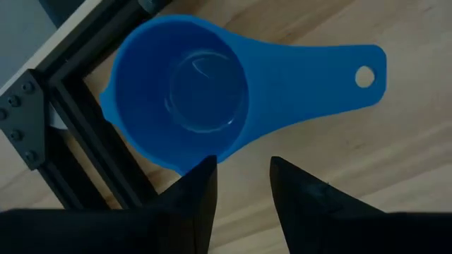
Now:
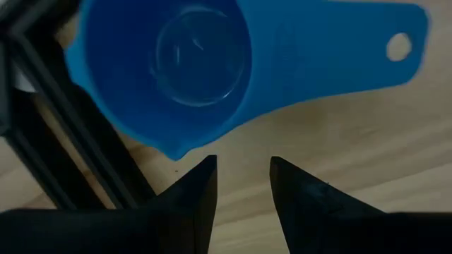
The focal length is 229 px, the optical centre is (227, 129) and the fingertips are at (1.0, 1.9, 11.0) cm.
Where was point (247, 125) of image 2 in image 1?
[251, 146]
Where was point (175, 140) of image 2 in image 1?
[187, 161]
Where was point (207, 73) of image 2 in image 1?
[213, 104]
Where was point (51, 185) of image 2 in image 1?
[75, 208]
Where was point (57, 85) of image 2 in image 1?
[86, 121]
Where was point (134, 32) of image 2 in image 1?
[153, 75]
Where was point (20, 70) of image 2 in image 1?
[56, 111]
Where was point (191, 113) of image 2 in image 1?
[201, 138]
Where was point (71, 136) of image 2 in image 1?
[96, 164]
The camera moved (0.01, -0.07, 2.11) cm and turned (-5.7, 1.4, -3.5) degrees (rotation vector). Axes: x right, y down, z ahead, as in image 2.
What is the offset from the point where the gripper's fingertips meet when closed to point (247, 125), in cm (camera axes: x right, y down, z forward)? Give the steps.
Same point in image 1: (251, 146)
Lens distortion: small
Without the rotation = (251, 146) rotated by (5.7, -1.4, 3.5) degrees = (245, 124)
Disparity in x = 245 - 247 = -2 px, too small to triangulate
Estimated depth ≈ 14.1 cm
Right of the camera = (x - centre x) · depth / focal length = (247 - 227) · 14.1 / 229 = 1.2 cm
Down from the camera = (y - centre y) · depth / focal length = (125 - 129) · 14.1 / 229 = -0.2 cm
From the fingertips = (right, down, depth) - fingertips = (1.2, -0.2, 14.1) - (1.0, 1.9, 11.0) = (0.2, -2.1, 3.1) cm
Between the fingers? no
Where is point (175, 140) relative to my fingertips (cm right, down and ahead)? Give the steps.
Same point in image 1: (187, 161)
Lens distortion: small
Without the rotation = (187, 161) rotated by (5.7, -1.4, 3.5) degrees = (180, 135)
Disparity in x = 180 - 175 = 5 px, too small to triangulate
Estimated depth ≈ 10.3 cm
Right of the camera = (x - centre x) · depth / focal length = (175 - 227) · 10.3 / 229 = -2.3 cm
Down from the camera = (y - centre y) · depth / focal length = (140 - 129) · 10.3 / 229 = 0.5 cm
From the fingertips = (right, down, depth) - fingertips = (-2.3, 0.5, 10.3) - (1.0, 1.9, 11.0) = (-3.3, -1.4, -0.7) cm
Between the fingers? maybe
